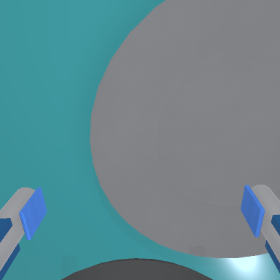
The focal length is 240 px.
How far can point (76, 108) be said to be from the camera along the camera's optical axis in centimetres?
20.4

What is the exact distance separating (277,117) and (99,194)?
0.18 metres

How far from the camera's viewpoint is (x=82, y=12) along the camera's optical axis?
0.17 meters

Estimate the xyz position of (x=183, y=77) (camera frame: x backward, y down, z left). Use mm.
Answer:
(-184, -49, -34)

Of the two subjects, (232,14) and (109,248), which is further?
(109,248)

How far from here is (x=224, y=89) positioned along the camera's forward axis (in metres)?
0.19

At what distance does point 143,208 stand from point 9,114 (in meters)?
0.15

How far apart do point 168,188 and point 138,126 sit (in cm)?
7.2

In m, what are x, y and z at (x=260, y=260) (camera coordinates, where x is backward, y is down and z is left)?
(-0.272, 0.143, -0.142)

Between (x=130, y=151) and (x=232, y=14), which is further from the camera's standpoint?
(x=130, y=151)

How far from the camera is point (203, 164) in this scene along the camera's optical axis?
0.711ft

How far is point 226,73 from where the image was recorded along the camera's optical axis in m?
0.18

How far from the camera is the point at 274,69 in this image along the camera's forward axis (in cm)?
17.9

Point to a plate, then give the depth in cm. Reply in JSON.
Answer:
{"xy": [219, 119], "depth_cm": 19.8}

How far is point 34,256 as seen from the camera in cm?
28.2

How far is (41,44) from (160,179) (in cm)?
15.1

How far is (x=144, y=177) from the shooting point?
0.717 feet
